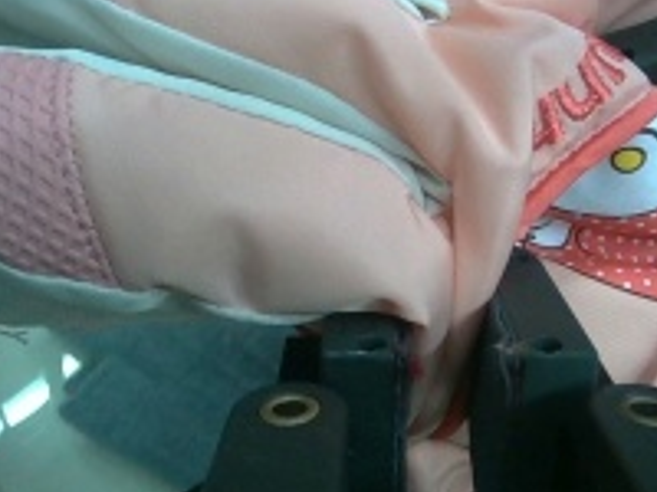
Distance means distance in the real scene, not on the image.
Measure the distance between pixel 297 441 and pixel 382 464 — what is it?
16 mm

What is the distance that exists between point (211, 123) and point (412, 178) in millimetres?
24

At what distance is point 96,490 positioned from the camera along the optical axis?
25.4 centimetres

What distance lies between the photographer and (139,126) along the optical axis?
0.072 meters

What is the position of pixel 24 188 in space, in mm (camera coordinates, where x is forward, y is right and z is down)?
(70, -29, -5)

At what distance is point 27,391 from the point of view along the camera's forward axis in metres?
0.266

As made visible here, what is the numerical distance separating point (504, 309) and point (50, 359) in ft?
0.760

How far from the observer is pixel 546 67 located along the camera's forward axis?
84 millimetres

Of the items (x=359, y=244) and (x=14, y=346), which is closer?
(x=359, y=244)

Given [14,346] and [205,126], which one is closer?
[205,126]

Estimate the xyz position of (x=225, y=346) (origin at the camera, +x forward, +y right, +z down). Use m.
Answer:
(0.275, -0.039, 0.039)

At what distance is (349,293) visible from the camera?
0.262ft

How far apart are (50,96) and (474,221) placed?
46 mm

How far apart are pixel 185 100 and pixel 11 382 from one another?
227 mm

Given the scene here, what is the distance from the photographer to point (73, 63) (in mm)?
72

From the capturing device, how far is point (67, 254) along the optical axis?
0.241ft

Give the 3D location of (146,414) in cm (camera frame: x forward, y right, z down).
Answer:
(26.4, -6.7, 6.3)

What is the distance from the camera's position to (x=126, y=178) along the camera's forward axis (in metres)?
0.072

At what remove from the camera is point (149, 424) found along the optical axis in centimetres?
26.3

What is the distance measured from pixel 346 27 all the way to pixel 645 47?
43 millimetres
